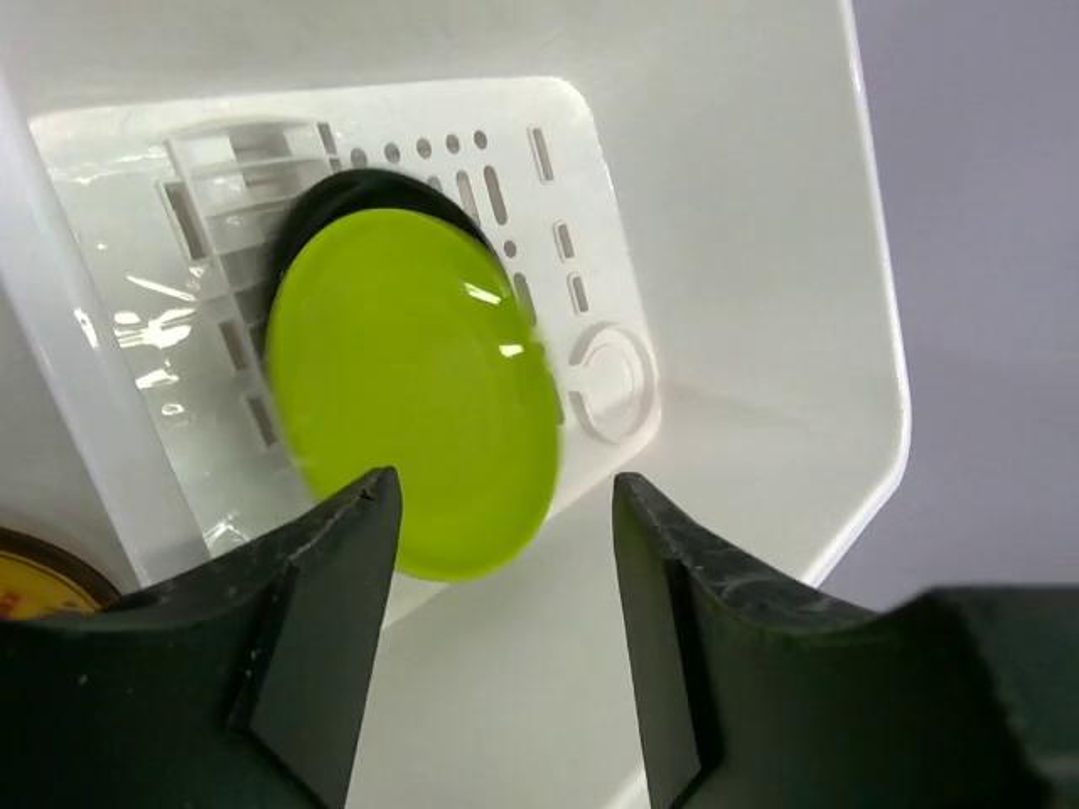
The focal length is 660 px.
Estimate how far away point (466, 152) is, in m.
0.333
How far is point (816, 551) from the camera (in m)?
0.283
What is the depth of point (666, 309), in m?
0.414
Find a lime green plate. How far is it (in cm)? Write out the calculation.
Pixel: (413, 388)
Opposite edges: (330, 226), (499, 565)
Size in pixels = sqrt((499 - 330)^2 + (565 - 226)^2) = 379 px
True size ≈ 15.2 cm
Depth = focal length * true size / size in pixels = 660 * 15.2 / 379 = 26.5 cm
